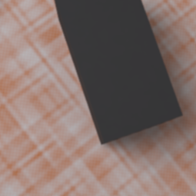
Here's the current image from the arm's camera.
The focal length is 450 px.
In this photo, of the point at x=73, y=151 and the block seen at x=115, y=54, the more distant one is the point at x=73, y=151.
Going straight from the block seen at x=115, y=54 to the point at x=83, y=179 covers 7.2 centimeters.
Along the camera's viewing axis, the point at x=83, y=179 is 22.8 centimeters out.
The point at x=24, y=187 has a depth from the camera of 22.7 centimeters.
By my estimate, the point at x=148, y=165 is 22.9 centimeters from the camera.
In the real scene, the point at x=73, y=151 and the point at x=148, y=165 are separated by 3.8 centimeters, point to point.
The distance from the point at x=24, y=187 to the point at x=183, y=10 is 12.3 centimeters.
